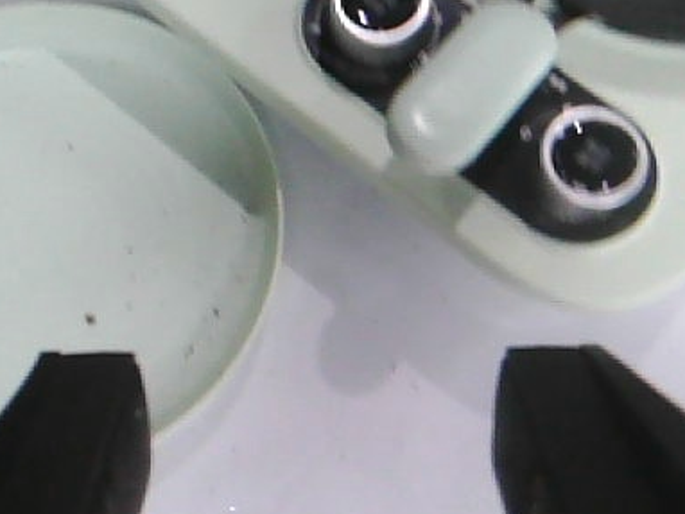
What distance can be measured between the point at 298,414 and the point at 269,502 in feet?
0.106

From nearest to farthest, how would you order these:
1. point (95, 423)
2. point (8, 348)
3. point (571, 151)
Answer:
point (95, 423) < point (571, 151) < point (8, 348)

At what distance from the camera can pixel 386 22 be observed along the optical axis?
27.7 cm

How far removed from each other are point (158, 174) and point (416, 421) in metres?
0.136

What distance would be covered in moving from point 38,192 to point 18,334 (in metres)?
0.055

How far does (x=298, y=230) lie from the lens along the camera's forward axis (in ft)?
1.127

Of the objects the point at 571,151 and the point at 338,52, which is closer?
the point at 571,151

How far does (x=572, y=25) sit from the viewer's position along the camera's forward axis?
298mm

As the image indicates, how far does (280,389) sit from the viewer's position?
33.5 cm

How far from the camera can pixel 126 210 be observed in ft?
1.113

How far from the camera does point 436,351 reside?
340 millimetres

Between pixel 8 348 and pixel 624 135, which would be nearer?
pixel 624 135

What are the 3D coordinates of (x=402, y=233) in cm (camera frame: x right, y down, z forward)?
(2.3, -0.9, 34.5)

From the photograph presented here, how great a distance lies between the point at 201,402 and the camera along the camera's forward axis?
12.30 inches

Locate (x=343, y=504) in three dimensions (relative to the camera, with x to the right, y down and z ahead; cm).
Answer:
(0.0, 8.9, 33.1)

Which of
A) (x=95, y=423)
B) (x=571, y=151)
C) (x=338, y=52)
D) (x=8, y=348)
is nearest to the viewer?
(x=95, y=423)

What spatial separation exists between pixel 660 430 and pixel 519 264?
0.649 ft

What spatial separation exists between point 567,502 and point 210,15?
24.4 centimetres

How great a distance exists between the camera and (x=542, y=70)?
10.42 inches

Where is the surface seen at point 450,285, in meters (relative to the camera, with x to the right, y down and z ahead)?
(0.042, 0.011, 0.344)

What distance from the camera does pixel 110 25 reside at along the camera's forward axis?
0.338 metres

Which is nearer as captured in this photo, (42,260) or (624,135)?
(624,135)

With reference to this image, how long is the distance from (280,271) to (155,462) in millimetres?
84
